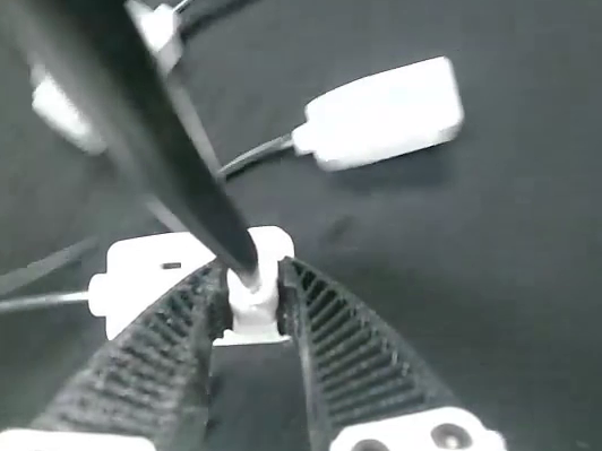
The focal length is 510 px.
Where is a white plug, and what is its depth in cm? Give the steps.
Position in the image: (401, 111)
Edge pixels: (293, 140), (459, 94)
Span in pixels = sqrt((459 - 293)^2 + (140 - 94)^2) = 172 px
Physical span ≈ 6.5 cm
Depth = focal length * physical span / span in pixels = 510 * 6.5 / 172 = 19.3 cm
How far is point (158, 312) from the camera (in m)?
0.106
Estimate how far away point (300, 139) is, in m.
0.202
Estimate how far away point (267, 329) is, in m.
0.127
